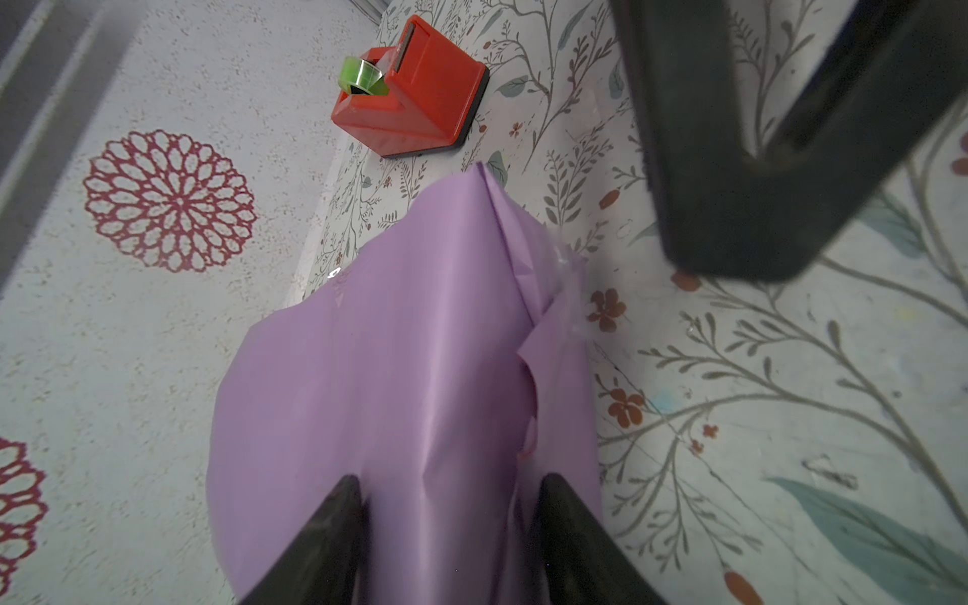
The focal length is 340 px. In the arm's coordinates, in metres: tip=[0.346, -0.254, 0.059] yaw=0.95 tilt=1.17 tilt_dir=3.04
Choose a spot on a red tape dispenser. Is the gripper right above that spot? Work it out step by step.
Red tape dispenser: at (411, 120)
Spot straight below the gripper: (452, 494)
Offset right in the picture ≈ -0.073 m
Offset up in the picture ≈ 0.236 m
Picture right, in the arm's axes = (cos(yaw), sin(yaw)) = (cos(0.95), sin(0.95)) = (0.582, 0.813)
Picture up, in the arm's axes = (-sin(yaw), cos(yaw)) = (-0.813, 0.582)
Move = offset right × picture right + offset up × picture up = -0.073 × (0.582, 0.813) + 0.236 × (-0.813, 0.582) = (-0.234, 0.078) m
New position = tip + move = (0.346, -0.254) + (-0.234, 0.078) = (0.112, -0.176) m
Distance to move = √((-0.234)² + 0.078²) = 0.247 m
Lined up (within 0.02 m)? 0.247 ≥ 0.02, so no
